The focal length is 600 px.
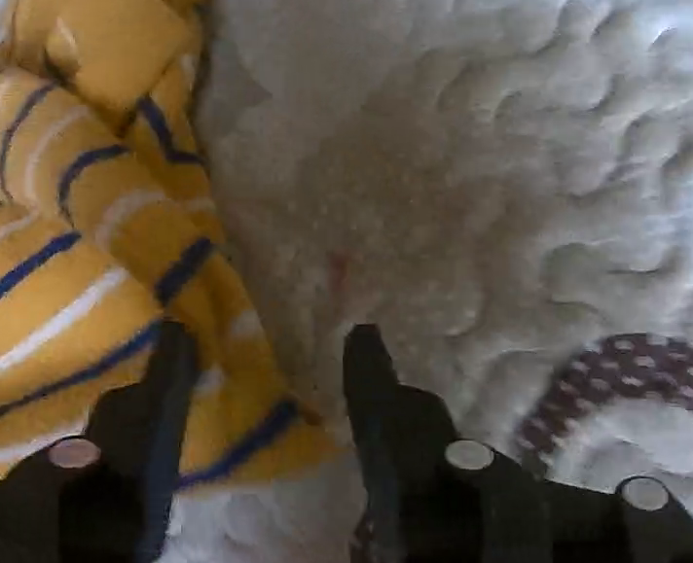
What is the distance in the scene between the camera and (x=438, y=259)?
0.147m

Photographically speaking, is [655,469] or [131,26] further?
[131,26]

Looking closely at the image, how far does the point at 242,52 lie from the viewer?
20.4cm

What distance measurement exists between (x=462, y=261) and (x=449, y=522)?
0.077 metres

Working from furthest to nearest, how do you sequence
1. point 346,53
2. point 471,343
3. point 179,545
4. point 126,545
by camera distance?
point 346,53 → point 179,545 → point 471,343 → point 126,545

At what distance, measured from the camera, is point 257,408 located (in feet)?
0.463

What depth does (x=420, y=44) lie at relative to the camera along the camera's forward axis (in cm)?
16.7

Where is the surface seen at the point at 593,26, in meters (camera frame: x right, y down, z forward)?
(0.069, -0.065, 0.141)

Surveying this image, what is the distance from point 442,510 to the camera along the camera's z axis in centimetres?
7.9

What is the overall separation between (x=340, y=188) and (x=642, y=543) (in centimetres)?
12.4

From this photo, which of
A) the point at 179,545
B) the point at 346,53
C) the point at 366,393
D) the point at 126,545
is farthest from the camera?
the point at 346,53

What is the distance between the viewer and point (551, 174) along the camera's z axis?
0.451 feet

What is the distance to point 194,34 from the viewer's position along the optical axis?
0.669 feet

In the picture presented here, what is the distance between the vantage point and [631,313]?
0.120 meters

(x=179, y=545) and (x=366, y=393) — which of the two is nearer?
(x=366, y=393)

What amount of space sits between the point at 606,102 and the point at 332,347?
0.305 feet

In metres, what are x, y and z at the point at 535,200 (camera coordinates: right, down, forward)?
(0.046, -0.018, 0.138)

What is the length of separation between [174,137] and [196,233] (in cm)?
4.7

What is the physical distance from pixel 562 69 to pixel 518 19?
22mm

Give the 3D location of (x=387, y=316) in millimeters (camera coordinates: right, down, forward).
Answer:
(10, 9, 149)

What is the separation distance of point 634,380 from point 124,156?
0.153 metres

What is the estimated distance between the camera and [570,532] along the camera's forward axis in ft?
0.252

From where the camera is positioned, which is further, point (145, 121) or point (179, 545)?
point (145, 121)
